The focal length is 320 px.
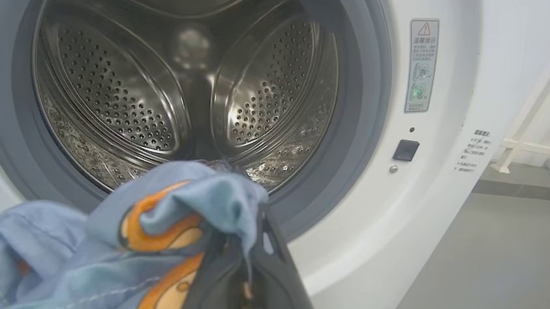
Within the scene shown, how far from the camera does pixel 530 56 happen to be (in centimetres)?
28.9

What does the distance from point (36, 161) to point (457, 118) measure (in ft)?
1.21

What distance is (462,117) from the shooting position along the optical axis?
30.6 centimetres

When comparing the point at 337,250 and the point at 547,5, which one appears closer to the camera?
the point at 547,5

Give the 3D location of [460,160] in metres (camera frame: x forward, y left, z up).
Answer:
(0.331, -0.185, -0.006)

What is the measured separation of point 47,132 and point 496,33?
16.17 inches

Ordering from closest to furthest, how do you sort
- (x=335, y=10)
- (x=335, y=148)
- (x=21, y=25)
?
(x=21, y=25), (x=335, y=10), (x=335, y=148)

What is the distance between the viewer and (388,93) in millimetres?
293

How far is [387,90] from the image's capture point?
0.29 meters

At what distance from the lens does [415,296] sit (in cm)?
79.2

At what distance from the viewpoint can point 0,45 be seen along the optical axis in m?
0.20

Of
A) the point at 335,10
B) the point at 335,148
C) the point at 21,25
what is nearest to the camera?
the point at 21,25

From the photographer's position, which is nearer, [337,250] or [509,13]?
[509,13]

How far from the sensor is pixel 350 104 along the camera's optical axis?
1.015 ft

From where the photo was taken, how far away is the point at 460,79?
0.29 metres

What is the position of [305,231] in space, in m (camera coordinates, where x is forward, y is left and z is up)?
(0.358, -0.033, -0.085)

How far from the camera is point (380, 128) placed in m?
0.31

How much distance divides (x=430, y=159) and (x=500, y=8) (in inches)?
5.73

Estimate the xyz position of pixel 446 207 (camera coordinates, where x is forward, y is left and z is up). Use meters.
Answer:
(0.361, -0.187, -0.058)

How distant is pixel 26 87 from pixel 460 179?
0.41m

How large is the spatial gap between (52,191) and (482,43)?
0.38 m

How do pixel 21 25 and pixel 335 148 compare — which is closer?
pixel 21 25

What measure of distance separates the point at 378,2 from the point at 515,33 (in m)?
0.12
